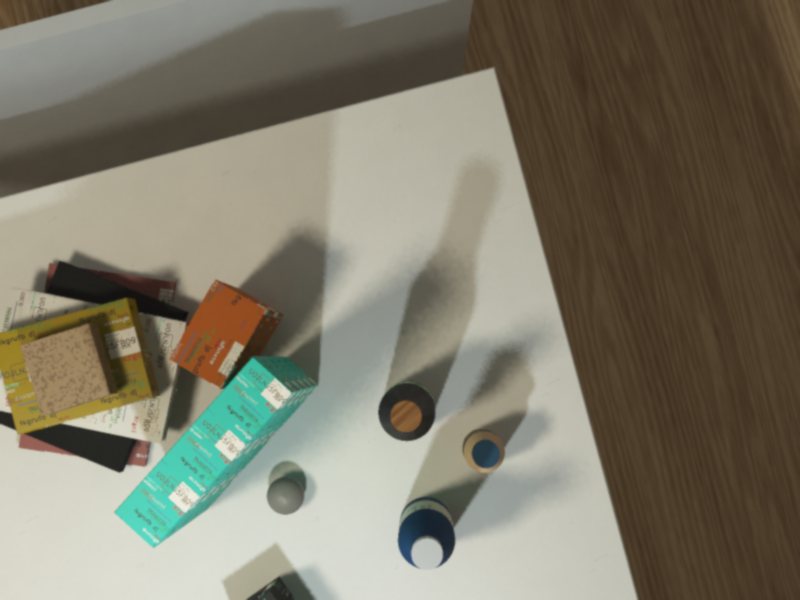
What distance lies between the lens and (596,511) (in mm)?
1444

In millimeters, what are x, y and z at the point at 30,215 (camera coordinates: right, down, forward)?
(-429, -98, 1469)

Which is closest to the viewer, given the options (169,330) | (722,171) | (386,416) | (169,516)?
(169,516)

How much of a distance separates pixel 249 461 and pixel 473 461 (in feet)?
0.85

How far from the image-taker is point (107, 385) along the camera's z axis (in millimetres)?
1323

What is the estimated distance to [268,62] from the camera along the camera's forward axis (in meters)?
1.64

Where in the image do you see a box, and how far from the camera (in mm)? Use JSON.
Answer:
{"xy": [225, 334], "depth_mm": 1294}

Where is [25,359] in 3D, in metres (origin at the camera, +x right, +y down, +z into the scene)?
(-0.392, 0.062, 1.325)

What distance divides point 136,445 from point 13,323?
7.63 inches

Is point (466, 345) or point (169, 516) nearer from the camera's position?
point (169, 516)

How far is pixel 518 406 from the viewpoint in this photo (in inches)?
57.11

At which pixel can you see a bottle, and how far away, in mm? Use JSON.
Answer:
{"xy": [407, 411], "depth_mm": 1222}

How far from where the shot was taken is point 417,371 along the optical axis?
145.4 cm

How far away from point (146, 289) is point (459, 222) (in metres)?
0.37

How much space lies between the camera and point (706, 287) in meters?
2.30

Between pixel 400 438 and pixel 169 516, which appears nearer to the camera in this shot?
pixel 169 516

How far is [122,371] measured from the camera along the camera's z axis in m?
1.36

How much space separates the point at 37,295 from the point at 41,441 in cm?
17.2

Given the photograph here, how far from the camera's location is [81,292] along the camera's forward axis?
142.9cm
